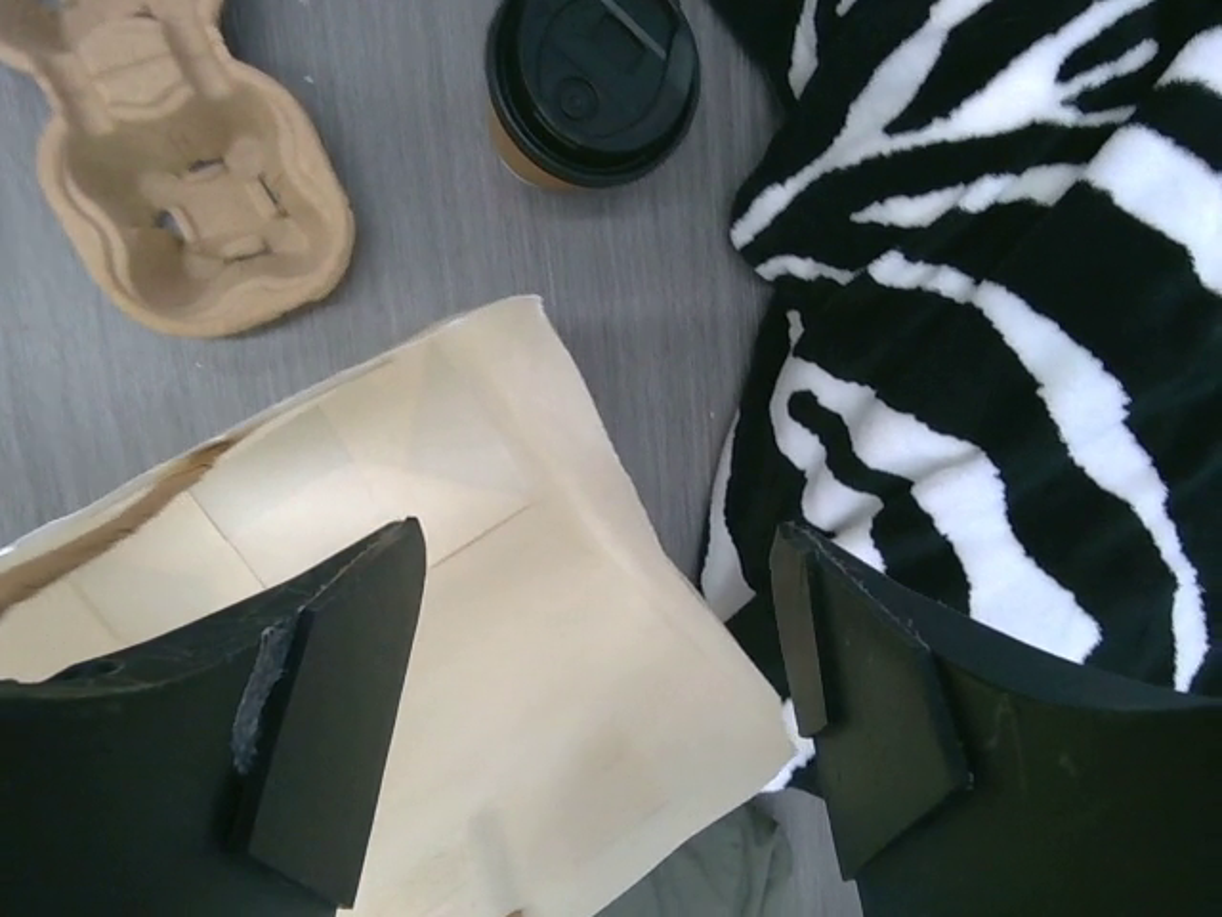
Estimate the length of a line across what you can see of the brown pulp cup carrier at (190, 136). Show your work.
Physical span ~ 10.0 cm
Edges: (50, 200), (287, 93)
Span in pixels = sqrt((287 - 50)**2 + (200 - 93)**2) = 260 px
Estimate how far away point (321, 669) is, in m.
0.10
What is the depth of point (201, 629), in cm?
9.1
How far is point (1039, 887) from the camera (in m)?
0.07
